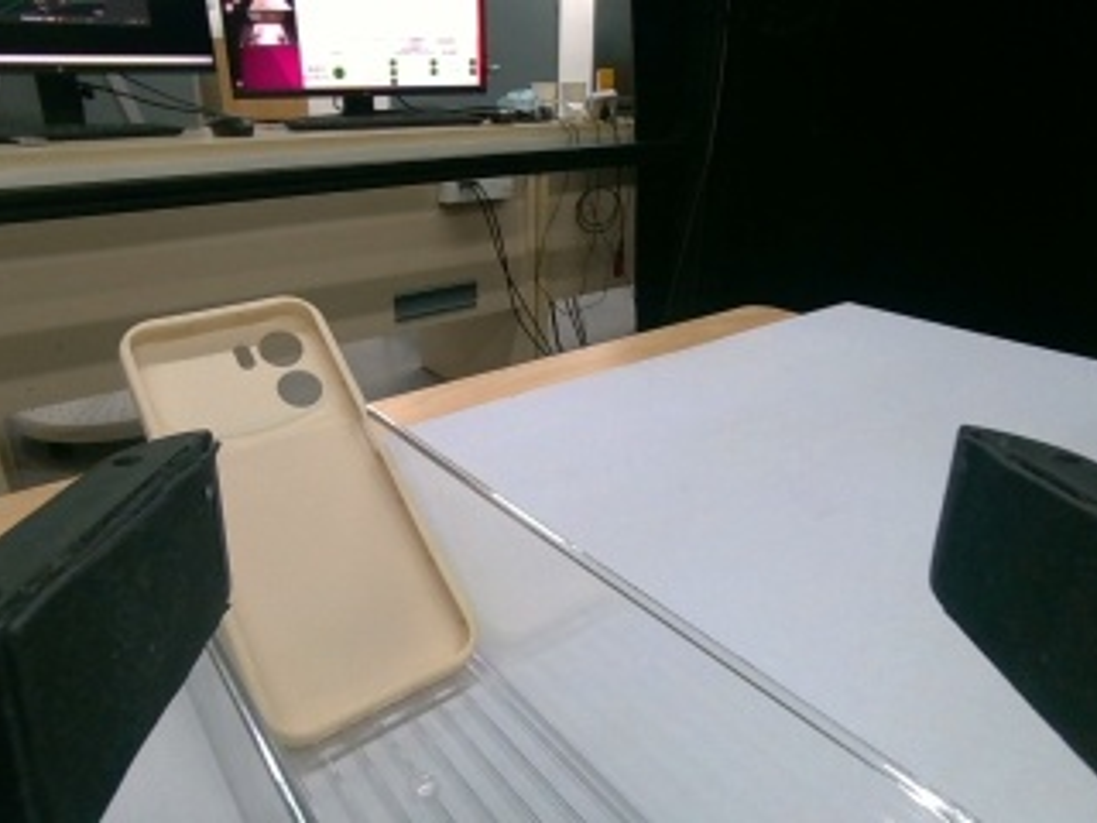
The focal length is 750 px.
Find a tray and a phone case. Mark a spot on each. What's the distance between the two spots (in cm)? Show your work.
Tray: at (594, 684), depth ≈ 26.8 cm
Phone case: at (293, 516), depth ≈ 27.5 cm
Offset across the image ≈ 12.6 cm
Depth offset = 27.5 − 26.8 = 0.7 cm
Total distance = √(offset across the image² + depth offset²) = √(12.6² + 0.7²) = 12.6 cm
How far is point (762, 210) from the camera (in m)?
1.58
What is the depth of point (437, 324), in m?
1.71
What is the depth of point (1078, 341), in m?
1.15
